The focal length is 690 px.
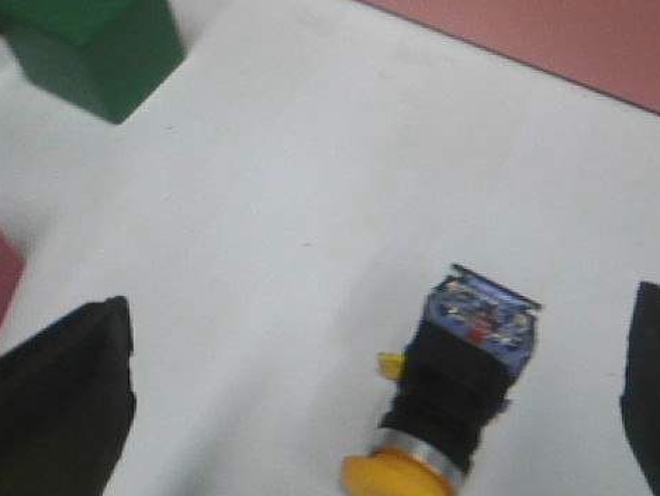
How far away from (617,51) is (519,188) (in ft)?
0.22

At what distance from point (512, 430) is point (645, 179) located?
0.12 metres

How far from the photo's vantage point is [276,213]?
0.26 metres

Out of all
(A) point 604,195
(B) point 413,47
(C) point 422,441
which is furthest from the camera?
(B) point 413,47

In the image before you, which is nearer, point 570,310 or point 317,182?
point 570,310

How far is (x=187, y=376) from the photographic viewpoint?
0.773 feet

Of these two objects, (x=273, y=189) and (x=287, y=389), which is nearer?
(x=287, y=389)

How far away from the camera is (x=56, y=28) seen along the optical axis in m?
0.24

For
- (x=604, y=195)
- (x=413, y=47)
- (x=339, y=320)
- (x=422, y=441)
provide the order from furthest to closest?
(x=413, y=47), (x=604, y=195), (x=339, y=320), (x=422, y=441)

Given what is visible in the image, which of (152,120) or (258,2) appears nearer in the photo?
(152,120)

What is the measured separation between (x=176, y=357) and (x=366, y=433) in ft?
0.22

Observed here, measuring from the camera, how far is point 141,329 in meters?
0.24

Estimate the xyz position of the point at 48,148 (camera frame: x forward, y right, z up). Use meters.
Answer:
(0.274, -0.108, 0.039)

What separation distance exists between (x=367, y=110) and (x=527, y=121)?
6.7 cm

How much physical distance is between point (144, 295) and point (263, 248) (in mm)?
44

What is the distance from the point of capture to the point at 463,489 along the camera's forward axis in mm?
220

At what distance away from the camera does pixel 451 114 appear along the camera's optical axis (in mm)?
286

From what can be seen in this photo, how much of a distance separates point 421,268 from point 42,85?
165 mm

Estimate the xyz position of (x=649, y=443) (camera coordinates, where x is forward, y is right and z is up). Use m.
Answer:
(0.106, 0.049, -0.029)

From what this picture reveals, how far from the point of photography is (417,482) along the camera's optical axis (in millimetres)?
188

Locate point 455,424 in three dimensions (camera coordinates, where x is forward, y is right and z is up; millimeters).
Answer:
(199, 35, -49)

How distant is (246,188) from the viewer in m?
0.27

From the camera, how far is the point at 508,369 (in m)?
0.21
